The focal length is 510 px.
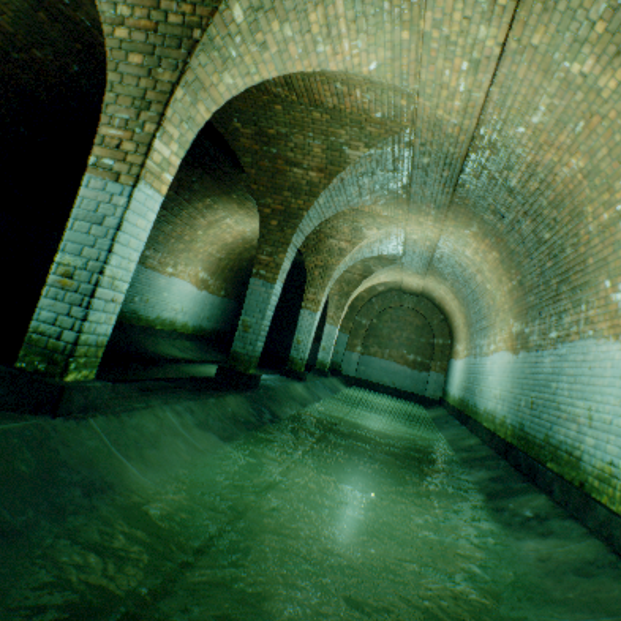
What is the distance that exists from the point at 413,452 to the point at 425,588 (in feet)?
20.5

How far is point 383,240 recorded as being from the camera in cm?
1376

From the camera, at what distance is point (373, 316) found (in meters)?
23.5

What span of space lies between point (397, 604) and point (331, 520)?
1356mm

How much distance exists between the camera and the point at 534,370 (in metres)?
8.31

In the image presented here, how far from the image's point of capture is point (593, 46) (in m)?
4.04

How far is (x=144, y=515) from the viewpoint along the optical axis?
352 centimetres

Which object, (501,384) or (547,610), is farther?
(501,384)

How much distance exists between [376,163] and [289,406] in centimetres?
477

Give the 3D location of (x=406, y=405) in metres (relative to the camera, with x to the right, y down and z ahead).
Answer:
(3.96, 3.65, 21.13)

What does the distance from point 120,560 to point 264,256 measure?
6.53 m

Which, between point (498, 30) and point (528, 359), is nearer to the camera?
point (498, 30)

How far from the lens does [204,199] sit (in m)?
14.3

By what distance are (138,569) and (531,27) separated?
203 inches

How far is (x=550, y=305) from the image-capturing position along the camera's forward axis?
25.7ft

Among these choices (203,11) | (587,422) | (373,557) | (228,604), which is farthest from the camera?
(587,422)

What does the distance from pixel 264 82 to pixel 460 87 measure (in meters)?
2.92

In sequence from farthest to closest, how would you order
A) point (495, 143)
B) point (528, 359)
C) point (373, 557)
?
point (528, 359) → point (495, 143) → point (373, 557)

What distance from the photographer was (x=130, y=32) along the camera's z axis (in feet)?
13.2

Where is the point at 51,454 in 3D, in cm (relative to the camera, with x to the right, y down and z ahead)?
(-163, 87, 350)

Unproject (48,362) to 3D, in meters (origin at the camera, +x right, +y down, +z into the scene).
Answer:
(-1.97, 0.35, 4.06)

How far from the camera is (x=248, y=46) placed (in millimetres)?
4375

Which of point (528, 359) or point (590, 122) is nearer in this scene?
point (590, 122)
